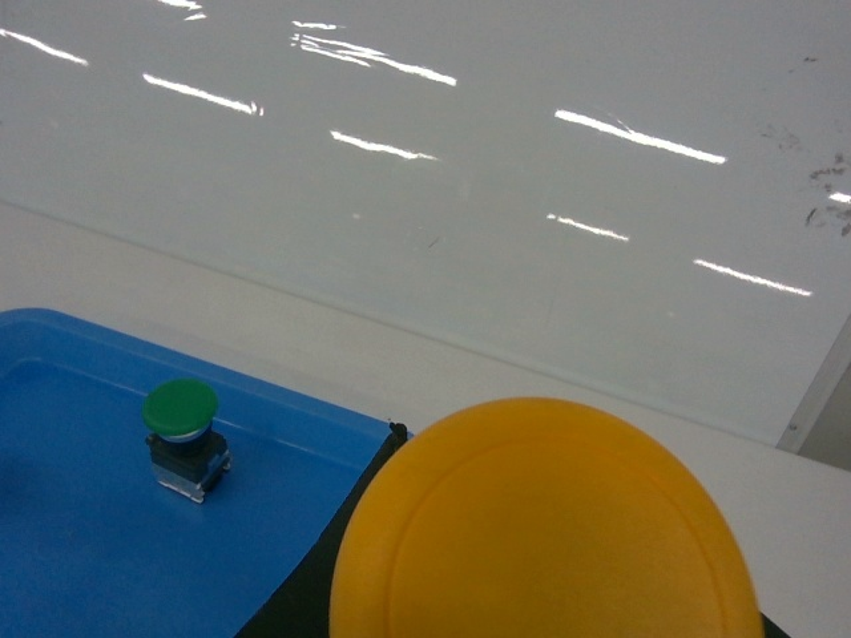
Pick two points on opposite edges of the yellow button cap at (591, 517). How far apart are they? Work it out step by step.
Actual span: about 4.8 cm
Endpoints: (351, 517), (724, 517)
Span in the image = 724 - 351 = 373 px
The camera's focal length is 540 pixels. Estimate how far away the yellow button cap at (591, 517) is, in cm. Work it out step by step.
Distance = focal length * actual span / span in the image = 540 * 4.8 / 373 = 6.9 cm
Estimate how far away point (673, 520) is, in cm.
6.5
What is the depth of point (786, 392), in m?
0.47
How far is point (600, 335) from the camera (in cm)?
47.9
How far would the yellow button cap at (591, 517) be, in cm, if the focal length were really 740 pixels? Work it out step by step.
Distance = focal length * actual span / span in the image = 740 * 4.8 / 373 = 9.5 cm
